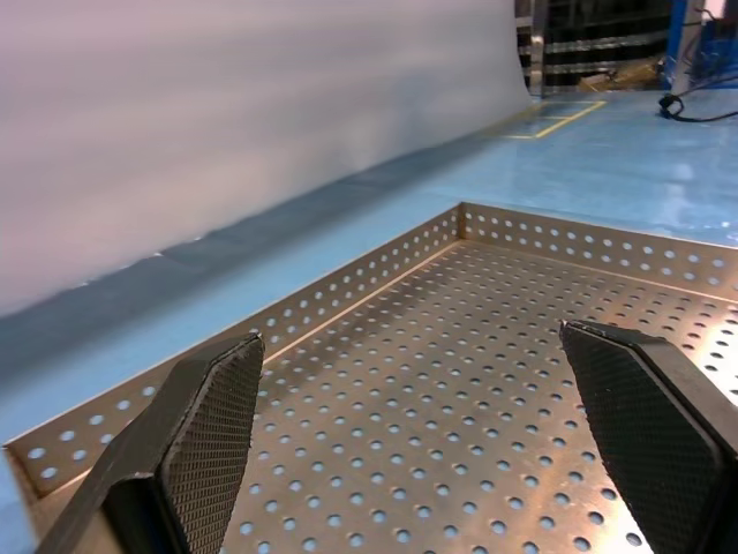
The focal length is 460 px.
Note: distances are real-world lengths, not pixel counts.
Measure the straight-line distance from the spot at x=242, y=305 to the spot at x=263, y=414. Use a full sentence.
The spot at x=242, y=305 and the spot at x=263, y=414 sit about 15.0 cm from each other.

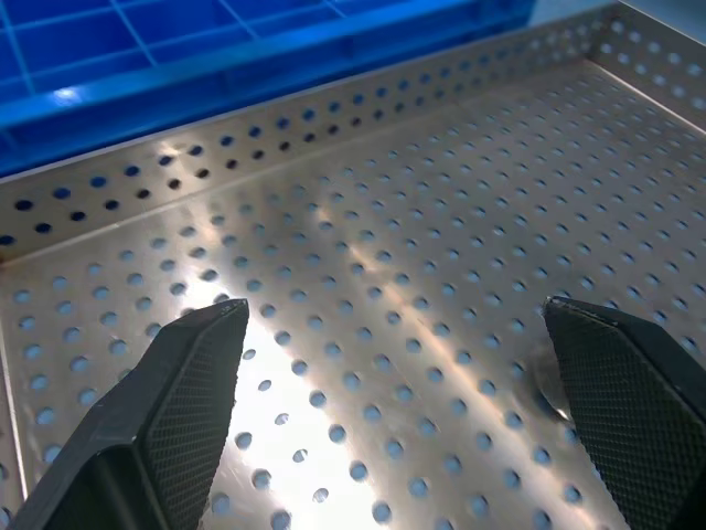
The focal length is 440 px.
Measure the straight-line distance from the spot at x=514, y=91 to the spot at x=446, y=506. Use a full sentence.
The spot at x=514, y=91 and the spot at x=446, y=506 sit about 29.0 cm from each other.

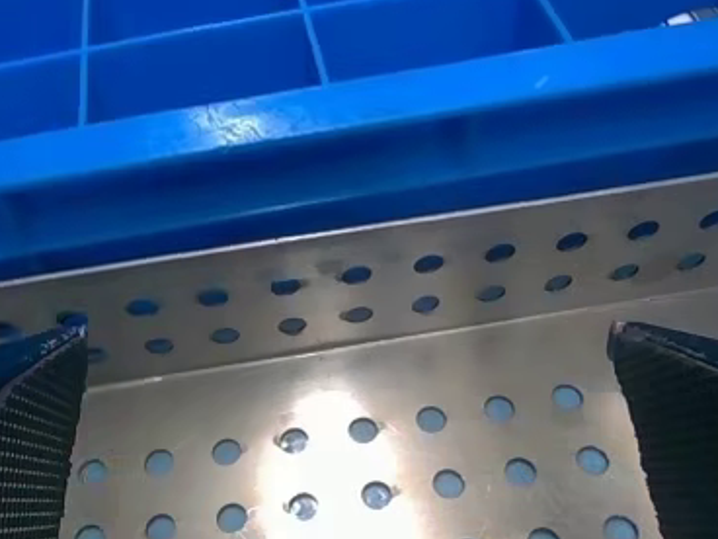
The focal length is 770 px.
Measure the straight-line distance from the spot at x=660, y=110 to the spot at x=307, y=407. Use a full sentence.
The spot at x=660, y=110 and the spot at x=307, y=407 sit about 9.9 cm from each other.

